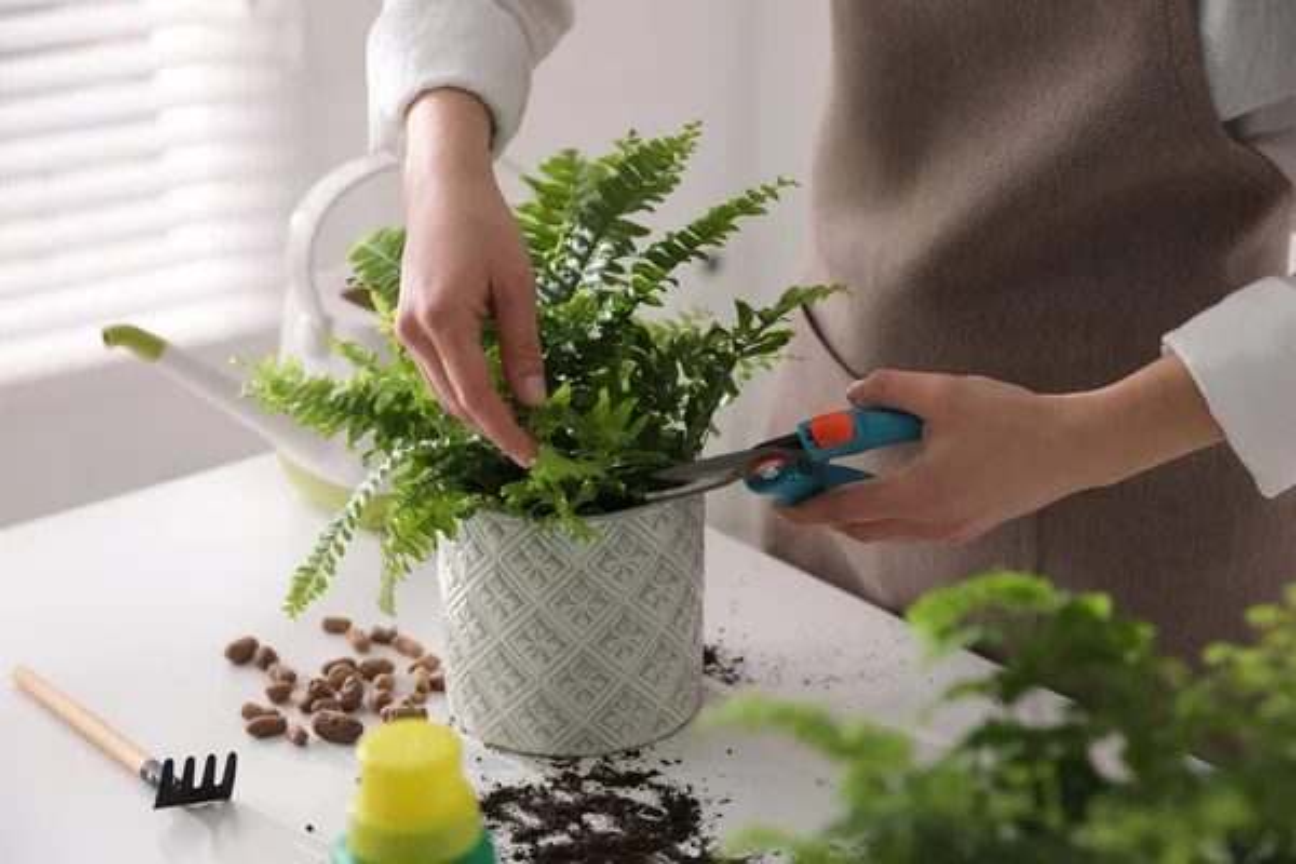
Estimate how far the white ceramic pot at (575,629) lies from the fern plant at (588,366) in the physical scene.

Approximately 0.5 feet

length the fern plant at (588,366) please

Approximately 1.1 feet

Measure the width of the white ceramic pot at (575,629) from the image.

Approximately 0.5 feet

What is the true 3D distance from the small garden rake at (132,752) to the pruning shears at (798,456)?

Approximately 1.3 feet

